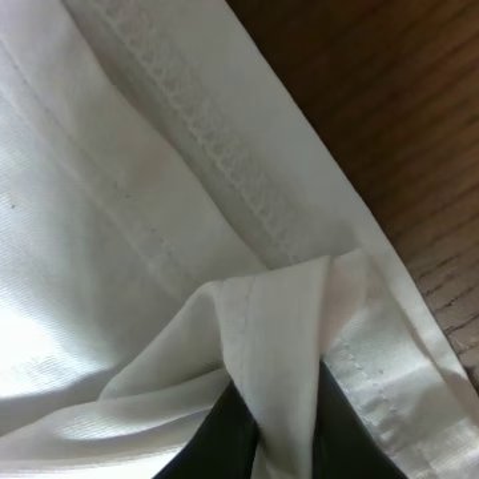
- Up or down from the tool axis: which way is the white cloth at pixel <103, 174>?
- up
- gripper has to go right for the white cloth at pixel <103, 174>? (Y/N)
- N
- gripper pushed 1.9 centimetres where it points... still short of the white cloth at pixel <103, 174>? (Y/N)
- N
